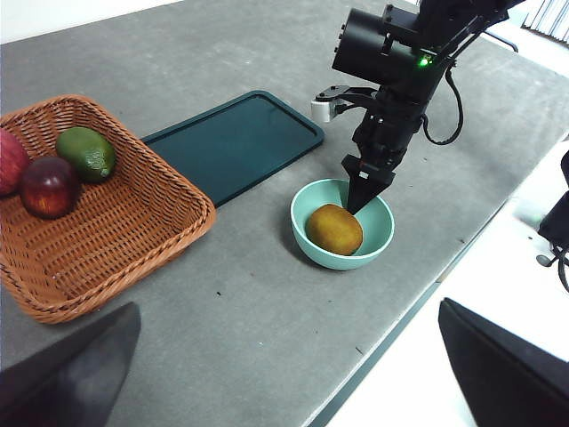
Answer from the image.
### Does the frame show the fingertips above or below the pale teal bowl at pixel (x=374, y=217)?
below

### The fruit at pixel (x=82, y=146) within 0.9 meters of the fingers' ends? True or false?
true

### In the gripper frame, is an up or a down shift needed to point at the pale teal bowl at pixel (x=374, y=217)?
down

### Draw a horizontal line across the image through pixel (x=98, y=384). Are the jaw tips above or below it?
above

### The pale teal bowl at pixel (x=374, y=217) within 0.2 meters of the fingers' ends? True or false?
false

